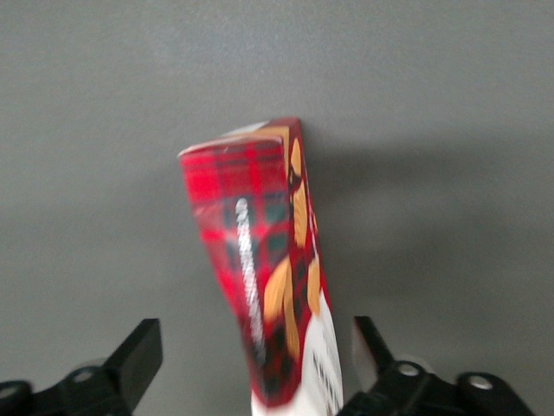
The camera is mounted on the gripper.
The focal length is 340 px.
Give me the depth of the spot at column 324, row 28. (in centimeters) It's about 19.4 centimeters away.
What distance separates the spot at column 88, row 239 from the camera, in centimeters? I'd estimate 24.6 centimeters.
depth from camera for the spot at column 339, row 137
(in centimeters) 21.0 centimeters, roughly.
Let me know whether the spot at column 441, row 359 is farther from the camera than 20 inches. No.
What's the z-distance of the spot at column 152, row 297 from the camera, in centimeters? I'd estimate 25.6 centimeters.
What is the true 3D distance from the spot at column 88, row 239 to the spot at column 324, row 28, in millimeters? Best guess: 216 millimeters.
